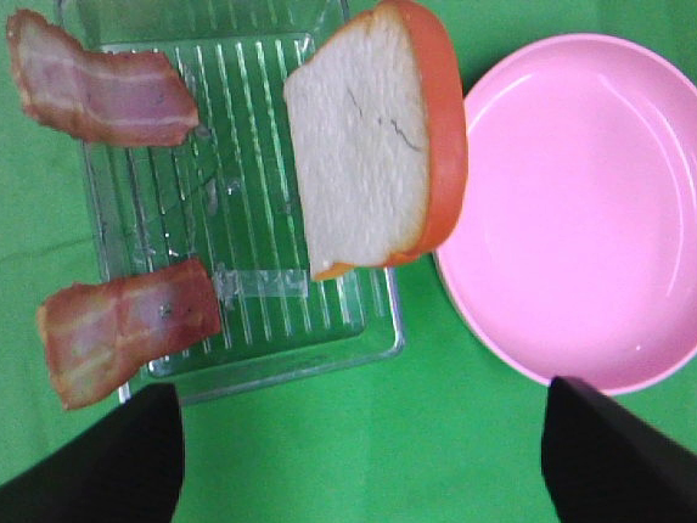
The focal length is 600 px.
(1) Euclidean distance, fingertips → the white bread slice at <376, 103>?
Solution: Around 15.7 cm, I'd say.
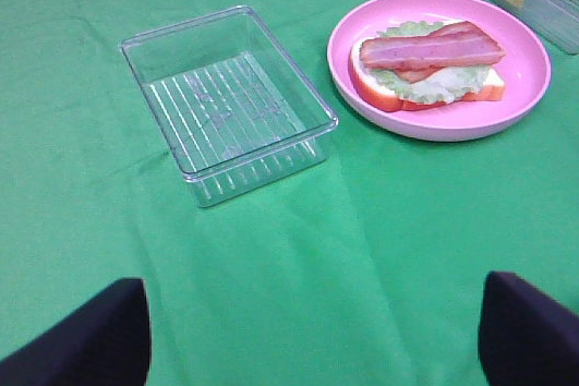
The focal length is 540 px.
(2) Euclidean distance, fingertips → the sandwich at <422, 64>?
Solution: Around 41.9 cm, I'd say.
